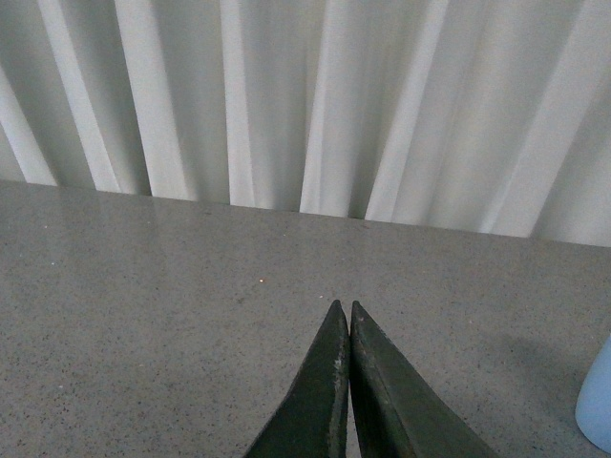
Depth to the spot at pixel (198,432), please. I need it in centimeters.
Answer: 33.7 centimeters
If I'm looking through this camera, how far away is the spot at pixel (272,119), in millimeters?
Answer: 612 millimeters
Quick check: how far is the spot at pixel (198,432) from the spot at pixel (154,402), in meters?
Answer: 0.057 meters
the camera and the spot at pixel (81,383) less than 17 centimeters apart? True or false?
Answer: false
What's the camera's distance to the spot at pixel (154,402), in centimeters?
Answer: 36.2 centimeters
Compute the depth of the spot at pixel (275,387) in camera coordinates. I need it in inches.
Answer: 14.9 inches
